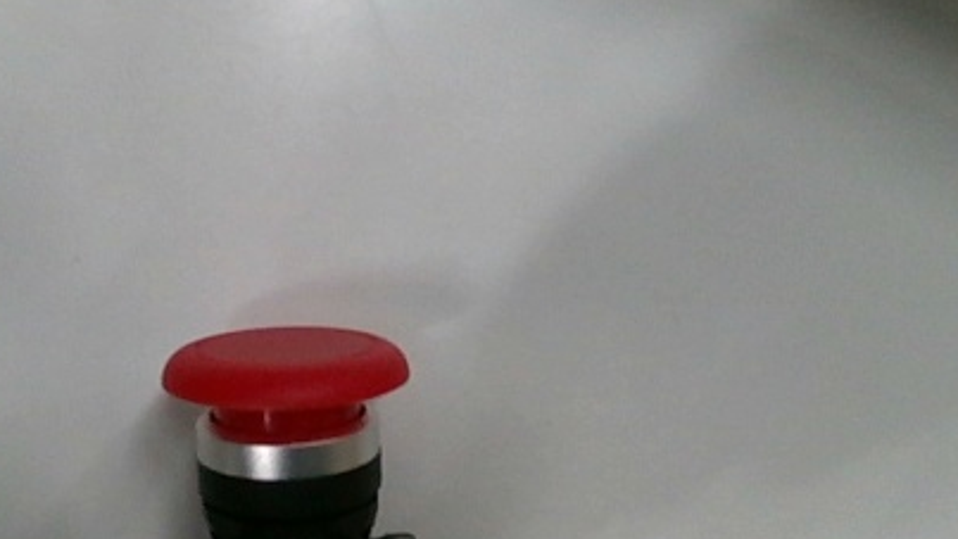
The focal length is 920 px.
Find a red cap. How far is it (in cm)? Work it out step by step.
Pixel: (279, 385)
Endpoints: (162, 384), (400, 384)
Size in pixels = 400 − 162 = 238 px
Physical size ≈ 3.7 cm
Depth = focal length × physical size ÷ size in pixels = 920 × 3.7 ÷ 238 = 14.3 cm
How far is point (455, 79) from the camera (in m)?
0.17
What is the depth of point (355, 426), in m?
0.14
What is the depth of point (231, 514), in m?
0.14
